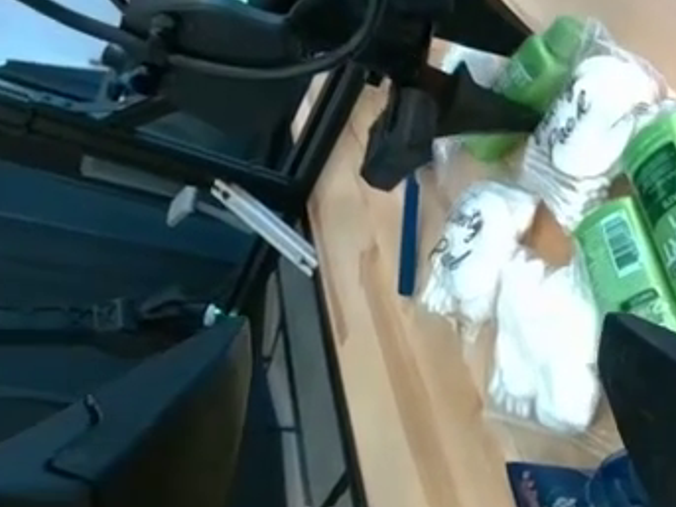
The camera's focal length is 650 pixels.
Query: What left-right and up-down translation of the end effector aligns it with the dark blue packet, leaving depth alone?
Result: 2.6 in right and 5.2 in down in the tool frame.
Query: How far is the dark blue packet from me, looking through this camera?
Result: 10.2 in or so.
